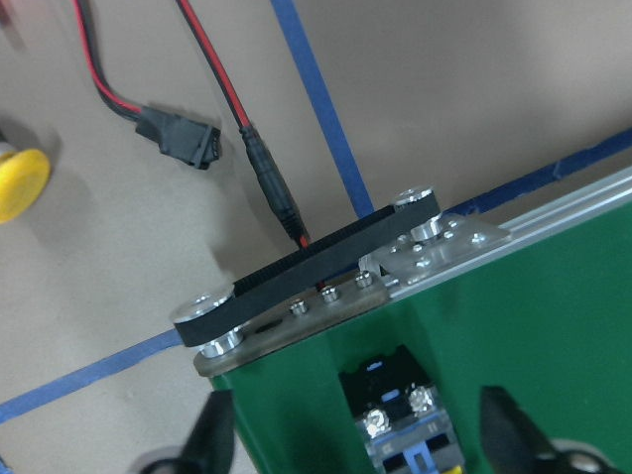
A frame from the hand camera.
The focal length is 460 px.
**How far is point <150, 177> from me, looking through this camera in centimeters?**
22.9

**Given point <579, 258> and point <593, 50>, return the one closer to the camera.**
point <579, 258>

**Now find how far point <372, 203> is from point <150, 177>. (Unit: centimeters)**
11.4

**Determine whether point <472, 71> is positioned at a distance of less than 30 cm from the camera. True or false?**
true

